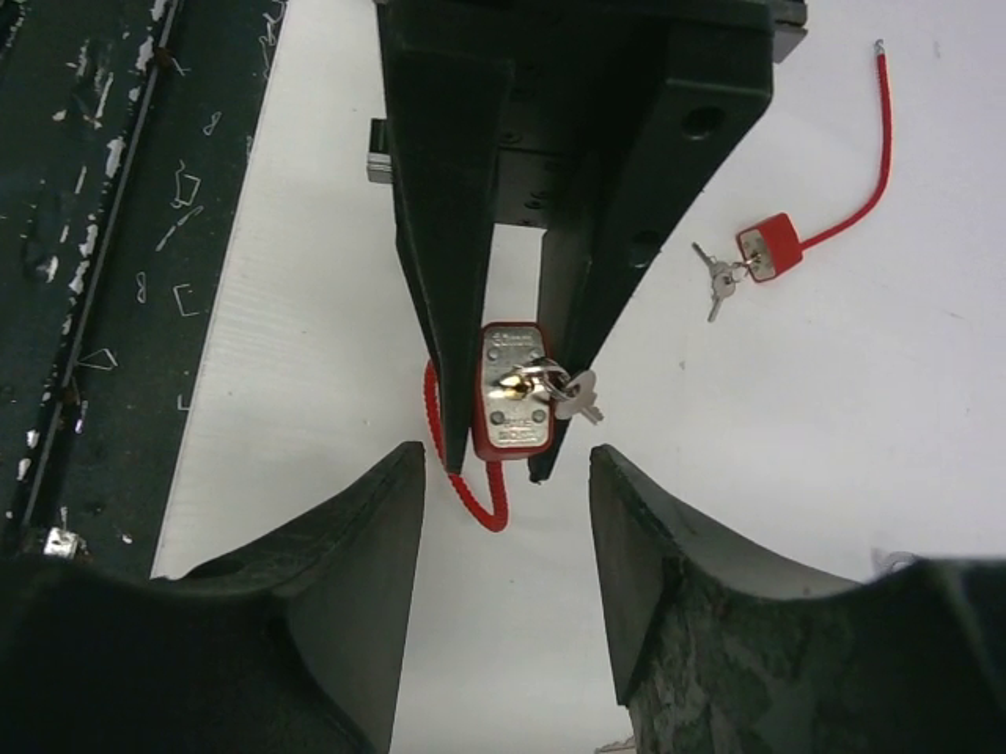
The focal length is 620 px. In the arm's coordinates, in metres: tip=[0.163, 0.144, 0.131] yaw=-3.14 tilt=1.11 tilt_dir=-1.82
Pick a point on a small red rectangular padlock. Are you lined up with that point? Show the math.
Small red rectangular padlock: at (511, 423)
Going straight down, the gripper lands at: (503, 461)
Error right in the picture ≈ 0.001 m
Error up in the picture ≈ 0.009 m
Picture right, in the arm's axes = (cos(yaw), sin(yaw)) = (cos(-3.14), sin(-3.14)) = (-1.000, -0.002)
Picture up, in the arm's axes = (-sin(yaw), cos(yaw)) = (0.002, -1.000)
Move = error right · picture right + error up · picture up = 0.001 · (-1.000, -0.002) + 0.009 · (0.002, -1.000) = (-0.001, -0.009) m
New position = tip + move = (0.163, 0.144) + (-0.001, -0.009) = (0.162, 0.135) m
Distance to move = √((-0.001)² + (-0.009)²) = 0.009 m
Lined up (within 0.02 m)? 0.009 < 0.02, so yes
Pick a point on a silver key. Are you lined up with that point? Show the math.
Silver key: at (577, 391)
Going straight down, the gripper lands at: (503, 461)
Error right in the picture ≈ 0.017 m
Error up in the picture ≈ 0.018 m
Picture right, in the arm's axes = (cos(yaw), sin(yaw)) = (cos(-3.14), sin(-3.14)) = (-1.000, -0.002)
Picture up, in the arm's axes = (-sin(yaw), cos(yaw)) = (0.002, -1.000)
Move = error right · picture right + error up · picture up = 0.017 · (-1.000, -0.002) + 0.018 · (0.002, -1.000) = (-0.017, -0.018) m
New position = tip + move = (0.163, 0.144) + (-0.017, -0.018) = (0.146, 0.126) m
Distance to move = √((-0.017)² + (-0.018)²) = 0.025 m
Lined up (within 0.02 m)? 0.025 ≥ 0.02, so no
